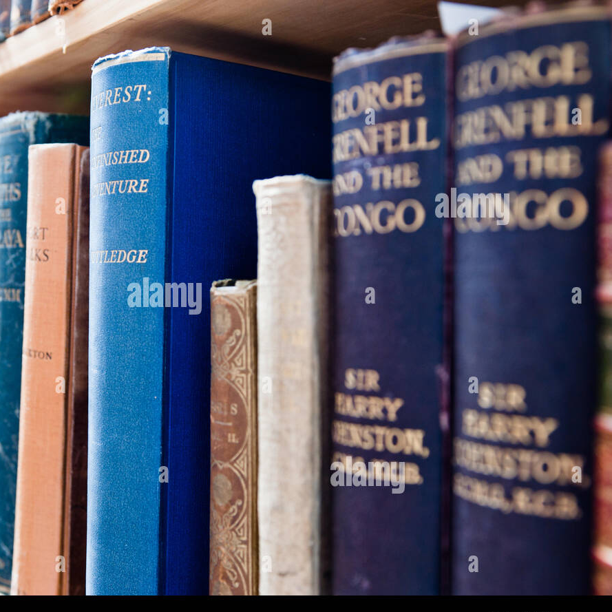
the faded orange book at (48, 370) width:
2.8 cm.
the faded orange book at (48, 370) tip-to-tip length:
20.5 cm.
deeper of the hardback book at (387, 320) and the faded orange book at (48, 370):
The faded orange book.
